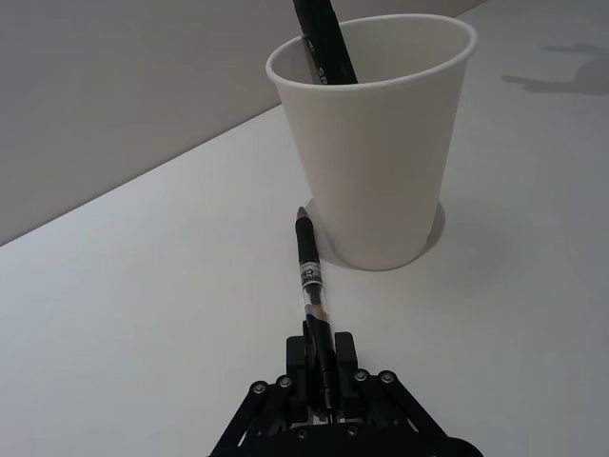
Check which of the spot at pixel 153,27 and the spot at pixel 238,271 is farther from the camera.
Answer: The spot at pixel 153,27
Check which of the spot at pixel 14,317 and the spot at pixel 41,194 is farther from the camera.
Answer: The spot at pixel 41,194
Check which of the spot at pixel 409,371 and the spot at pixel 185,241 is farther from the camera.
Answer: The spot at pixel 185,241
